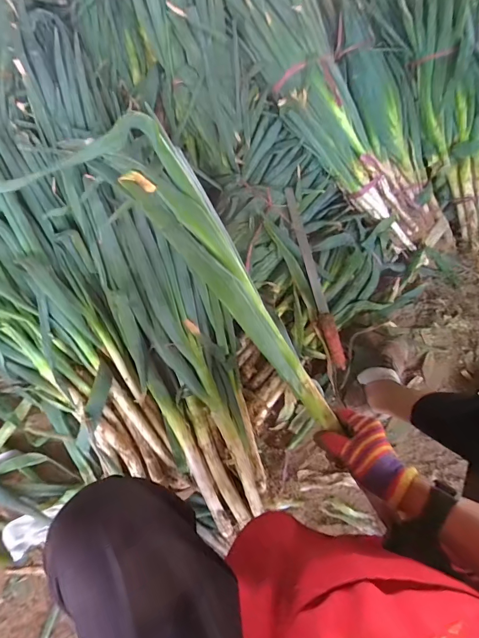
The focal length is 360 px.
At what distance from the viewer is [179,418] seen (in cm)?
71.8

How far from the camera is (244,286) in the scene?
463 millimetres

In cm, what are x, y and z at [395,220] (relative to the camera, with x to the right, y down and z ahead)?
(43.5, -27.4, 100.2)

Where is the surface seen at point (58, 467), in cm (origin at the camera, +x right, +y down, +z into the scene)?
(-38.1, 31.5, 76.1)

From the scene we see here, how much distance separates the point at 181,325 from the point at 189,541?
0.433 meters

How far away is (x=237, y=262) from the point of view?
1.582 feet

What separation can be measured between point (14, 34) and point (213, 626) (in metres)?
1.171

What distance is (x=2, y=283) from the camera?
0.698 metres

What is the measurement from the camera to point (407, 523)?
410mm

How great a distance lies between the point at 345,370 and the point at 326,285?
0.695 ft

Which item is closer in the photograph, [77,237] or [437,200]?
[77,237]

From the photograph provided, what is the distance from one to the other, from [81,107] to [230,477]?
90.6 cm

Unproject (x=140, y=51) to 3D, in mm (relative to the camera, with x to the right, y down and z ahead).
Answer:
(-265, -716, 964)

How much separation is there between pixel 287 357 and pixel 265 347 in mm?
38

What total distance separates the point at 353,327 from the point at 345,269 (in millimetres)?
161

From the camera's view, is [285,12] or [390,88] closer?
[285,12]

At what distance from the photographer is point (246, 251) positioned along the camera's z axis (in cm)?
87.3

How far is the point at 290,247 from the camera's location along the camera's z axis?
890mm

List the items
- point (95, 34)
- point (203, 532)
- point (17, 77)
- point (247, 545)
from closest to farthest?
point (247, 545) → point (203, 532) → point (17, 77) → point (95, 34)

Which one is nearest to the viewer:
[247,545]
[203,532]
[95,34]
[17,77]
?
[247,545]

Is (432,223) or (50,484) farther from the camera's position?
(432,223)

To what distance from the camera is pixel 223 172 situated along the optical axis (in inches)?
38.23

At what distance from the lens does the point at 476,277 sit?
1015 millimetres
